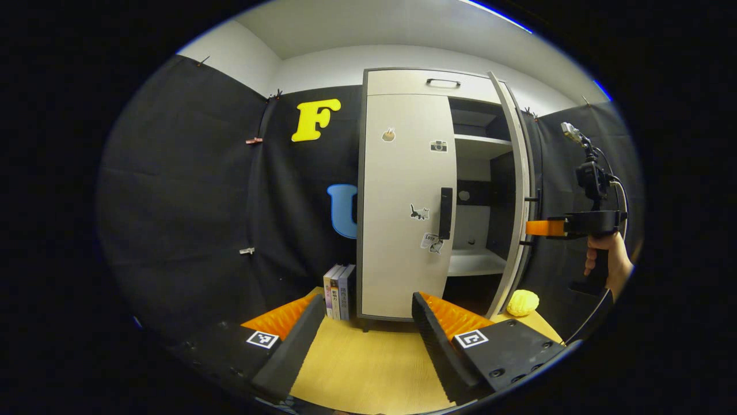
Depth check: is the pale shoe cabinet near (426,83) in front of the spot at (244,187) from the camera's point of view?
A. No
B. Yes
B

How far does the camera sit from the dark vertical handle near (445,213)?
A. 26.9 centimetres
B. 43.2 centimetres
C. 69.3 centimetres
B

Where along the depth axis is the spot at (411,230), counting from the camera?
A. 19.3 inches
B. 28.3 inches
A

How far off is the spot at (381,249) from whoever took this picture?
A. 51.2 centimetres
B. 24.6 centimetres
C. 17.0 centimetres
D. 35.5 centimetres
A

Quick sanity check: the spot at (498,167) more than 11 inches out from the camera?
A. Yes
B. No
A

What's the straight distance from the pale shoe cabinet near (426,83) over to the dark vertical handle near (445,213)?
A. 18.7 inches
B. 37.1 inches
A

